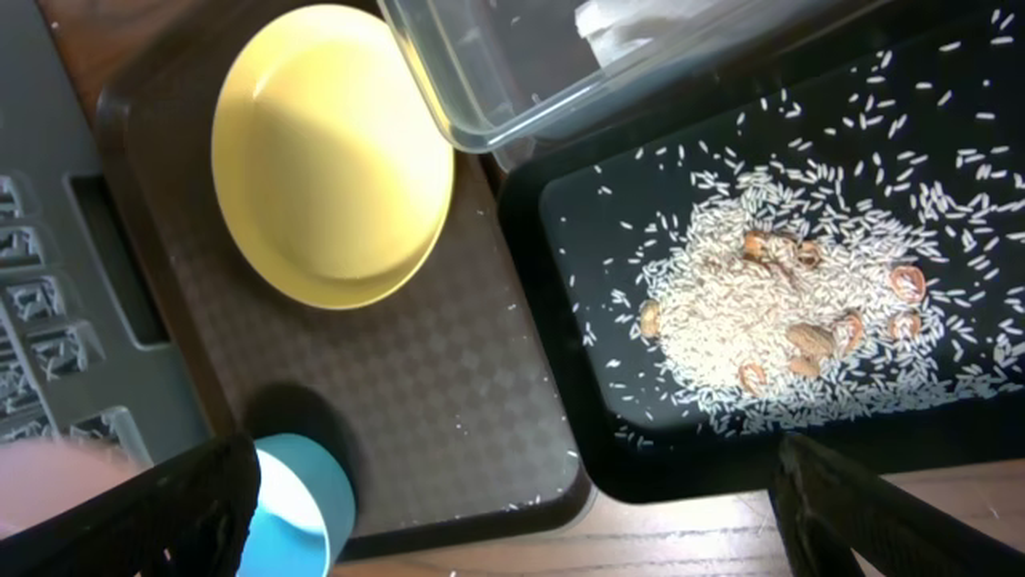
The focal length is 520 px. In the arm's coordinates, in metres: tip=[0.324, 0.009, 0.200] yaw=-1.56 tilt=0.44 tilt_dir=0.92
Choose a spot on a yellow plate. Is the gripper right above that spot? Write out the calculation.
Yellow plate: at (332, 151)
Where the gripper would land: (641, 294)
Error right in the image ≈ -0.201 m
Error up in the image ≈ 0.082 m
Image right, in the arm's axes = (cos(yaw), sin(yaw)) = (cos(-1.56), sin(-1.56)) = (0.011, -1.000)
Image up, in the arm's axes = (-sin(yaw), cos(yaw)) = (1.000, 0.011)
Move = error right * image right + error up * image up = -0.201 * (0.011, -1.000) + 0.082 * (1.000, 0.011) = (0.080, 0.202) m
Target = tip + move = (0.324, 0.009) + (0.080, 0.202) = (0.404, 0.211) m
Distance to move = sqrt(0.080^2 + 0.202^2) = 0.217 m
Lined up (within 0.02 m)? 0.217 >= 0.02, so no
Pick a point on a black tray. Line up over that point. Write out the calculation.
Black tray: at (695, 464)
Where the gripper would land: (641, 294)
Error right in the image ≈ 0.034 m
Error up in the image ≈ -0.093 m
Image right, in the arm's axes = (cos(yaw), sin(yaw)) = (cos(-1.56), sin(-1.56)) = (0.011, -1.000)
Image up, in the arm's axes = (-sin(yaw), cos(yaw)) = (1.000, 0.011)
Move = error right * image right + error up * image up = 0.034 * (0.011, -1.000) + (-0.093) * (1.000, 0.011) = (-0.093, -0.035) m
Target = tip + move = (0.324, 0.009) + (-0.093, -0.035) = (0.231, -0.026) m
Distance to move = sqrt((-0.093)^2 + (-0.035)^2) = 0.099 m
Lined up already (within 0.02 m)? 0.099 >= 0.02, so no
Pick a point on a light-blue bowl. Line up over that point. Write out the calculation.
Light-blue bowl: at (308, 552)
Where the gripper would land: (641, 294)
Error right in the image ≈ -0.234 m
Error up in the image ≈ -0.212 m
Image right, in the arm's axes = (cos(yaw), sin(yaw)) = (cos(-1.56), sin(-1.56)) = (0.011, -1.000)
Image up, in the arm's axes = (-sin(yaw), cos(yaw)) = (1.000, 0.011)
Move = error right * image right + error up * image up = -0.234 * (0.011, -1.000) + (-0.212) * (1.000, 0.011) = (-0.215, 0.232) m
Target = tip + move = (0.324, 0.009) + (-0.215, 0.232) = (0.109, 0.241) m
Distance to move = sqrt((-0.215)^2 + 0.232^2) = 0.316 m
Lined up already (within 0.02 m)? 0.316 >= 0.02, so no
